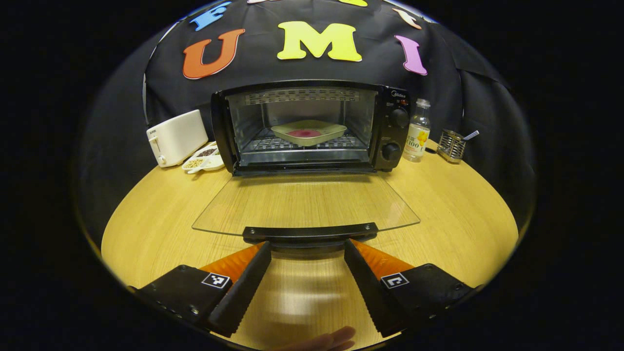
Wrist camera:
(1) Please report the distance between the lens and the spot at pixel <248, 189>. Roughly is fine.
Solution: About 0.27 metres
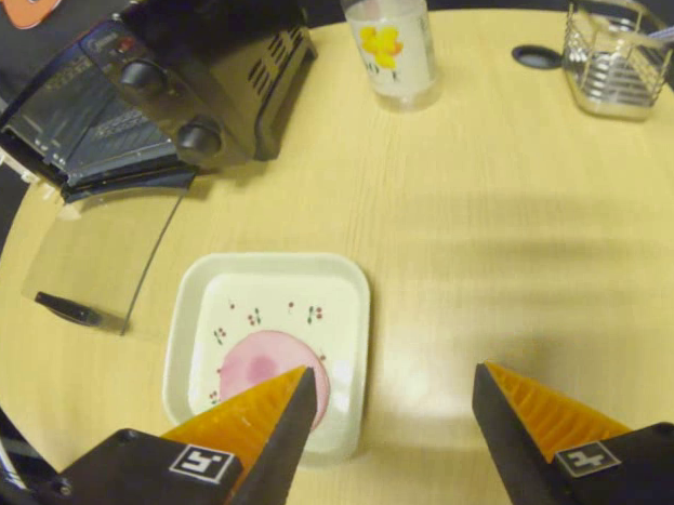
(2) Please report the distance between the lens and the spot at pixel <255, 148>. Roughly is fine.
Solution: About 0.29 metres
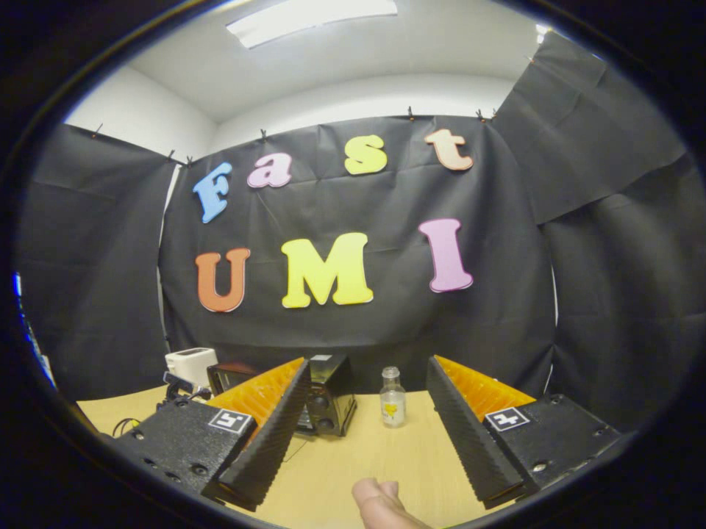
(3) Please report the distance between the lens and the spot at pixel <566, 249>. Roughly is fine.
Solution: About 0.59 metres
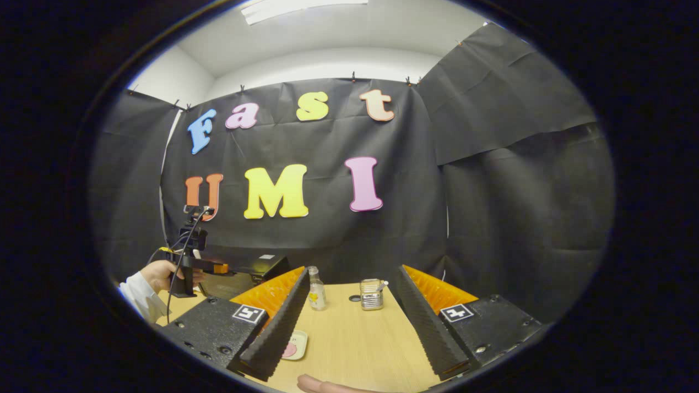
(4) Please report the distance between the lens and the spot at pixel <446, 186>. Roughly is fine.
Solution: About 0.84 metres
